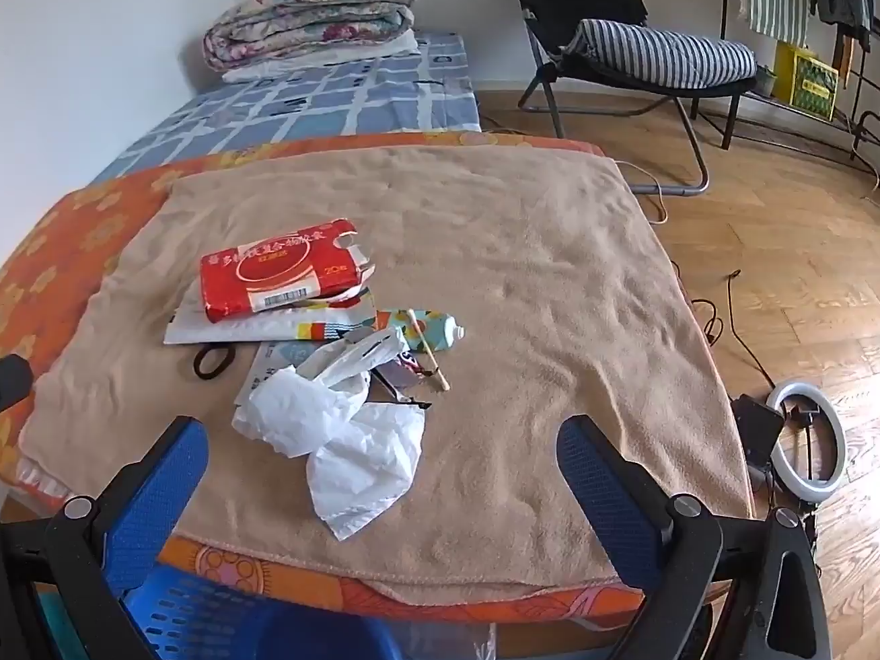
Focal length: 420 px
The red box at pixel (318, 260) sits thirty-six centimetres from the camera.
The wooden stick at pixel (412, 315) and the tan blanket at pixel (539, 248) differ in depth, and the closer of them is the wooden stick.
The estimated length of the red box at pixel (318, 260) is fifteen centimetres.
